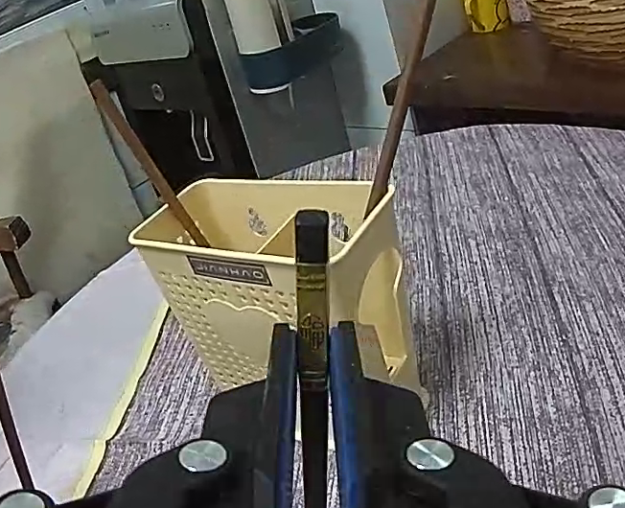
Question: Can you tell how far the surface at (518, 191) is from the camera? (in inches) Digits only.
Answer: 21.4

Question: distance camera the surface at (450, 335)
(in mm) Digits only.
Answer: 413

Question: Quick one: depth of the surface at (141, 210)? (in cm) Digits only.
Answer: 122.7

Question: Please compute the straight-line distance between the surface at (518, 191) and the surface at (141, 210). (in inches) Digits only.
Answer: 34.9

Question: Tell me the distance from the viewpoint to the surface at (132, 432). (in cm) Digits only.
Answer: 41.3

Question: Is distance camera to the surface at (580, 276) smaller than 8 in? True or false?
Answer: False.

